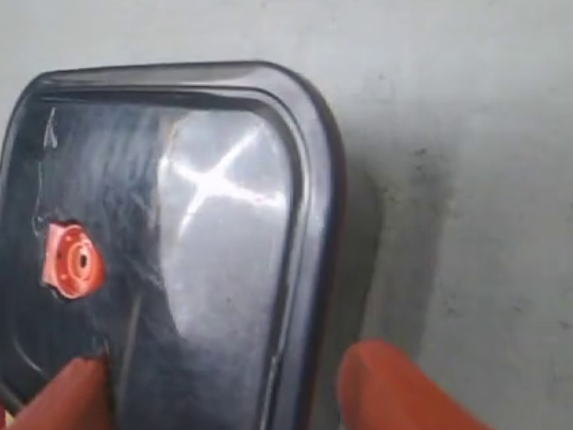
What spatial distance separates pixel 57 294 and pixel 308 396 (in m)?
0.136

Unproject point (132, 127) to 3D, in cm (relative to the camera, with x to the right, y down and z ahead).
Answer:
(-5.3, -3.0, 22.9)

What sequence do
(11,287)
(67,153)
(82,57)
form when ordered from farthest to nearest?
(82,57) > (11,287) > (67,153)

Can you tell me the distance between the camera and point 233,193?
0.189 meters

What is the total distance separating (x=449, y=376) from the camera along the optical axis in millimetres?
222

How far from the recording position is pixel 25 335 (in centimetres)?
28.3

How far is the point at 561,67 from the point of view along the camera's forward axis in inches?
8.16

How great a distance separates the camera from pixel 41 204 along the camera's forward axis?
27.8cm

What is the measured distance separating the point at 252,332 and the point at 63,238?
116mm

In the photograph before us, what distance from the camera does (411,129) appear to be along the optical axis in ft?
0.792

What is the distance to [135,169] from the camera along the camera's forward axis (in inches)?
8.90

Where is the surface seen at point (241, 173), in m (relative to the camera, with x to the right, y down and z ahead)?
(-0.013, -0.012, 0.187)

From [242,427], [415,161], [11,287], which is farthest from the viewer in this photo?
[11,287]

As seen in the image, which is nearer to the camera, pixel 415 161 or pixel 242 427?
pixel 242 427

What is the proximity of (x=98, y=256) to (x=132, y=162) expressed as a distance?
1.51 inches

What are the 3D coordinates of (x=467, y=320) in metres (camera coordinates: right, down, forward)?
(0.057, 0.034, 0.220)

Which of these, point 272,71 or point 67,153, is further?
point 67,153

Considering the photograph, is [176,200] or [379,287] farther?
[379,287]

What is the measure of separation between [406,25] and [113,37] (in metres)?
0.213

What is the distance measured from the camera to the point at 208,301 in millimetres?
193

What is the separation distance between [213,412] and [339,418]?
0.080m

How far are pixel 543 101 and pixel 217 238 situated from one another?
10.6 cm

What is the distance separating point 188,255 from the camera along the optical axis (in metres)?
0.201
